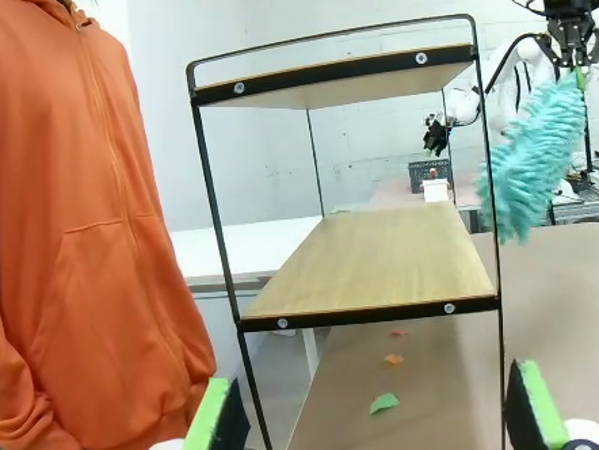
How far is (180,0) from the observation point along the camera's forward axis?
2.416 metres

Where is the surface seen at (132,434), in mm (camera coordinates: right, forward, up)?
(-210, 538, -252)

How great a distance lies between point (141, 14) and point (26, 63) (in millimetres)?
1783

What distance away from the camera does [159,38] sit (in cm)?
218.2

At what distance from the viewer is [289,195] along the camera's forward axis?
12.353 ft

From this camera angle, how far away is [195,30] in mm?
2599

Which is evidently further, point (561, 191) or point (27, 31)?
point (561, 191)

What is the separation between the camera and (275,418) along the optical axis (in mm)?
1850

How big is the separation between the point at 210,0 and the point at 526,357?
2913 millimetres

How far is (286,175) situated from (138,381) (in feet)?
10.582

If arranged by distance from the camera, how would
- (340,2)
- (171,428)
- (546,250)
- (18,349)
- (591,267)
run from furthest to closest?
(340,2) → (546,250) → (591,267) → (171,428) → (18,349)

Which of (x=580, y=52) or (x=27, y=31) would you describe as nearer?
(x=27, y=31)

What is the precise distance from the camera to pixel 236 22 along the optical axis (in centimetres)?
324.4

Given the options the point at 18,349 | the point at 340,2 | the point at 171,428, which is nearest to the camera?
the point at 18,349

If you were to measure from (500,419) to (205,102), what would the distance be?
15.37 inches

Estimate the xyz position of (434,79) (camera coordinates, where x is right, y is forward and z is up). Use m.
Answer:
(0.104, 0.363, 0.116)

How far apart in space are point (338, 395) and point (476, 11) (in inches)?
137.72

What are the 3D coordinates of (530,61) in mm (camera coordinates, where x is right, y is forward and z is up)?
(934, 1782, 687)

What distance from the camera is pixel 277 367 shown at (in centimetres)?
231.5

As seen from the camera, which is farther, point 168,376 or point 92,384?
point 168,376

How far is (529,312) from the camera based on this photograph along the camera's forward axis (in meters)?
0.636

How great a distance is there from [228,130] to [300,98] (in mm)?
2672

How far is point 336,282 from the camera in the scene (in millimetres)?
422
